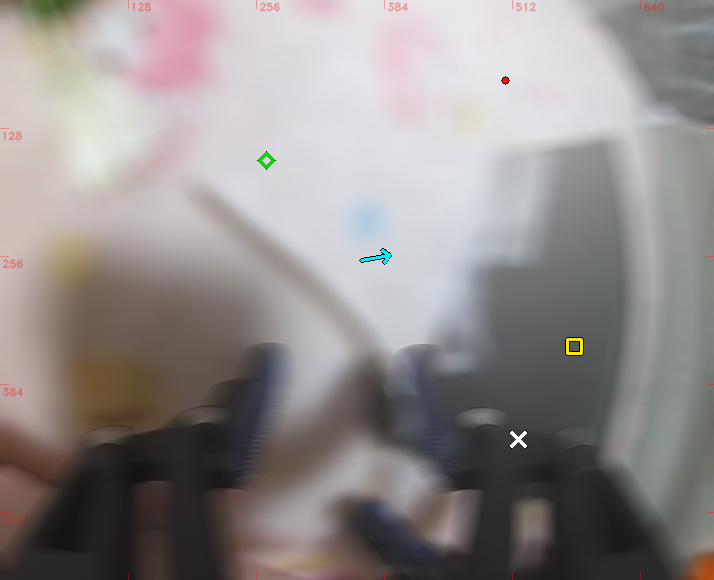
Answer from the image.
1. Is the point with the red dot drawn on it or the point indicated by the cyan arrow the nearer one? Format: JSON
{"estimate": "point indicated by the cyan arrow"}
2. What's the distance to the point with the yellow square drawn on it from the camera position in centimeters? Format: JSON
{"estimate_cm": 14.0}
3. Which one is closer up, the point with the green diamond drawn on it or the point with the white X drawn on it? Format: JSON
{"estimate": "point with the white X drawn on it"}
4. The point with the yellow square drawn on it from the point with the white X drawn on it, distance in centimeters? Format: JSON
{"estimate_cm": 10.1}
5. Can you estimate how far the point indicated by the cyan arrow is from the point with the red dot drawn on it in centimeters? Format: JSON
{"estimate_cm": 25.5}
